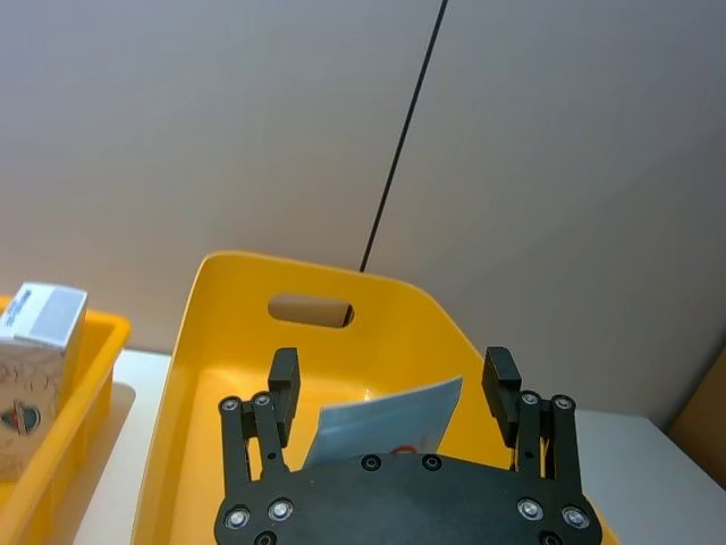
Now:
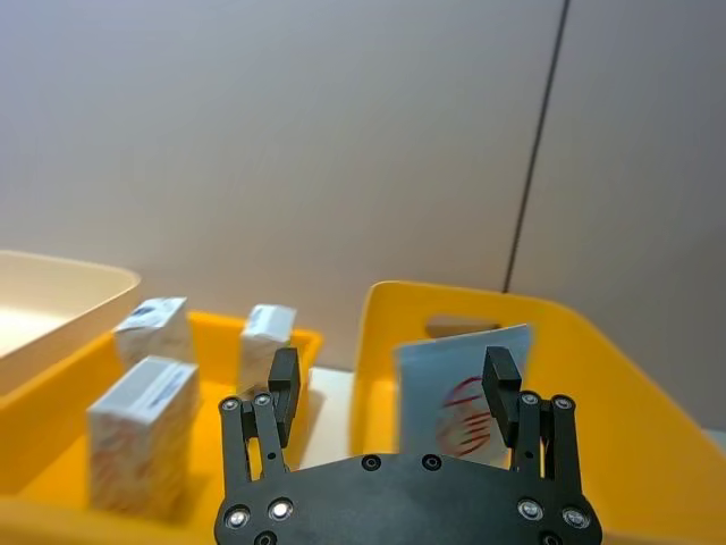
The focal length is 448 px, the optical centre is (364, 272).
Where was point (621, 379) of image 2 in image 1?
[475, 380]
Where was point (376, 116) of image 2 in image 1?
[219, 34]
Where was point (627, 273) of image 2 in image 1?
[485, 258]
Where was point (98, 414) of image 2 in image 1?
out of view
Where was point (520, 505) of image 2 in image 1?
on the gripper
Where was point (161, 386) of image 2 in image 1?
out of view
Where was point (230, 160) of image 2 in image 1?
out of view
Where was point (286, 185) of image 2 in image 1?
[84, 110]
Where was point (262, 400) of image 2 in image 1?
on the gripper
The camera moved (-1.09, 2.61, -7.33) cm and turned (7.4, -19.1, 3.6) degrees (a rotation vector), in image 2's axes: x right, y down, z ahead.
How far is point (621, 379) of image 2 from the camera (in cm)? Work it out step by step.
Same point in image 1: (475, 380)
Lens distortion: small
Without the rotation = (475, 380) rotated by (-7.4, 19.1, -3.6) degrees = (676, 454)
Parallax in y = 454 - 379 = 75 px
Pixels from centre = 454 - 272 = 182 px
Depth = (focal length × move down - pixels from centre × move ahead) / parallax = (448 × 2.61 - 182 × (-7.33)) / 75 = (1169.28 - (-1334.06)) / 75 = 2503.34 / 75 = 33.4 cm
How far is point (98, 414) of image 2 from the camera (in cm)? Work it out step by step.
Same point in image 1: out of view, so can't triangulate
Estimated depth ≈ 23.1 cm
